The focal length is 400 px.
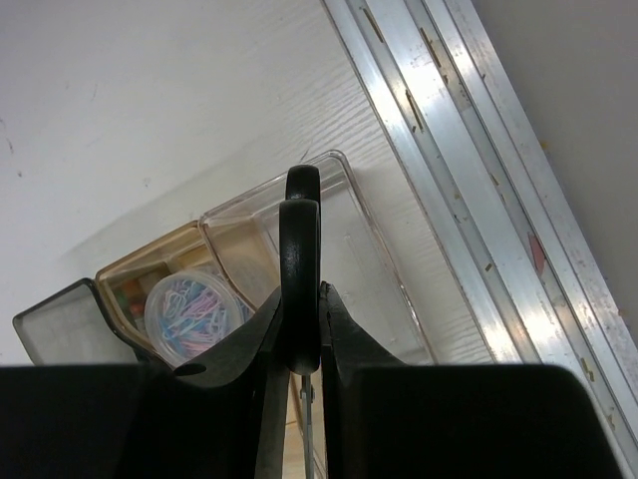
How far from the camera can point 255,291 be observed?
218 millimetres

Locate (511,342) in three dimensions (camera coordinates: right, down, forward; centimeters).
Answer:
(11.8, 6.2, 24.2)

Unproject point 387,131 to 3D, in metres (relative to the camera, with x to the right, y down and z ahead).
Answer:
(0.040, -0.067, 0.236)

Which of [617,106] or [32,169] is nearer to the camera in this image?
[617,106]

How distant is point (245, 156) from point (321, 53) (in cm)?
7.8

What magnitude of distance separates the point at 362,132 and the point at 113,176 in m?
0.184

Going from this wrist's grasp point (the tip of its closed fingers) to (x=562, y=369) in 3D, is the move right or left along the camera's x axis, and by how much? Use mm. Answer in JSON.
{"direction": "right", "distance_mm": 26}

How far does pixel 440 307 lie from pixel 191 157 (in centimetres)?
18.9

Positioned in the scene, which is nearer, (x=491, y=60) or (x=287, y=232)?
(x=287, y=232)

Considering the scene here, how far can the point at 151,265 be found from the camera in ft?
0.851

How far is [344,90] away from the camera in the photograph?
233 mm

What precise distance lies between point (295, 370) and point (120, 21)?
0.273 m

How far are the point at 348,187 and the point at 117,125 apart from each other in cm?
17.3

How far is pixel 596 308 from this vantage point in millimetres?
234

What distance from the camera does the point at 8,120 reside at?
0.303 metres

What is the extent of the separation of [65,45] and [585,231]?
0.368 m

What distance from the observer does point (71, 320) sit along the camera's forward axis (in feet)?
0.892

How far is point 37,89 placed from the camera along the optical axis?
11.48 inches

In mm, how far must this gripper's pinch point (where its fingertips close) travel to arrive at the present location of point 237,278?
67

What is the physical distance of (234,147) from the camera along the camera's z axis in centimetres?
25.7

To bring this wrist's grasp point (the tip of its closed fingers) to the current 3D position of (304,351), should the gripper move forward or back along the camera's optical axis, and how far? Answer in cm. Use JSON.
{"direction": "back", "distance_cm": 3.8}

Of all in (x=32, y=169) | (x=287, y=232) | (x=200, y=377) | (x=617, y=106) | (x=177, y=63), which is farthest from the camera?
(x=32, y=169)

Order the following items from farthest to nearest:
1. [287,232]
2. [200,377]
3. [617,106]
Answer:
[617,106] → [287,232] → [200,377]

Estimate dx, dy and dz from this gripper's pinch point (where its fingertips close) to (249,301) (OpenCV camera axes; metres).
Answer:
(-0.031, 0.011, 0.054)

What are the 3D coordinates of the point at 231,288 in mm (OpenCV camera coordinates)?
(-44, 23, 196)

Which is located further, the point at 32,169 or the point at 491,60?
the point at 32,169

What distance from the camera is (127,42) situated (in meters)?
0.266
